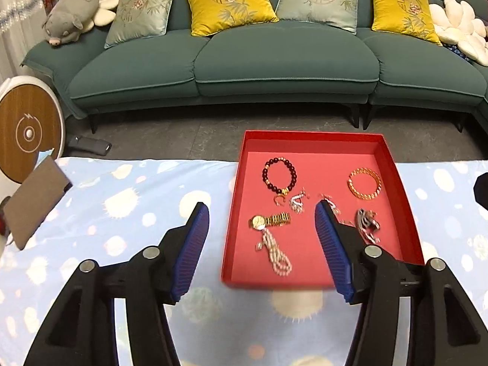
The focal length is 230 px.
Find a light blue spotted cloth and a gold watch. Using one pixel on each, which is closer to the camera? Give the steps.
Light blue spotted cloth: at (131, 197), depth ≈ 34.0 cm
Gold watch: at (269, 220), depth ≈ 30.8 cm
Depths: 30.8 < 34.0
Closer: gold watch
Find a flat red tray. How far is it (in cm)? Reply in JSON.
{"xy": [407, 220], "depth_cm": 25.9}
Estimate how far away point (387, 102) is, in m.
0.878
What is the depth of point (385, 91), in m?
0.809
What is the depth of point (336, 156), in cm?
39.5
